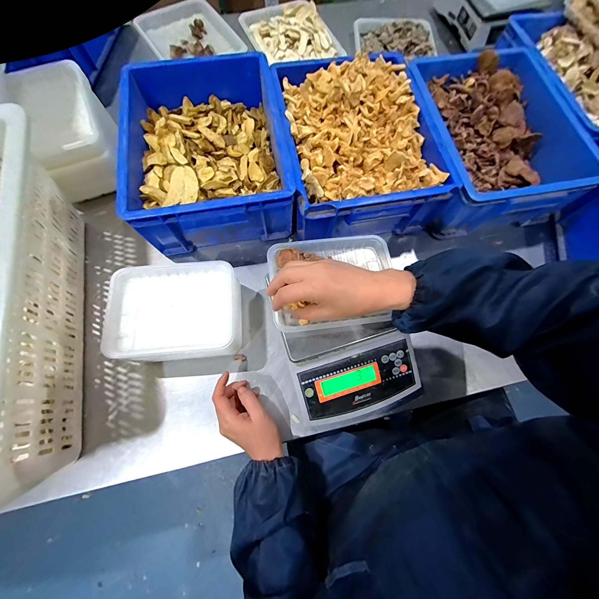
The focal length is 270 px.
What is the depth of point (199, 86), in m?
0.444
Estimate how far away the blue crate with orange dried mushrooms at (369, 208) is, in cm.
51.0
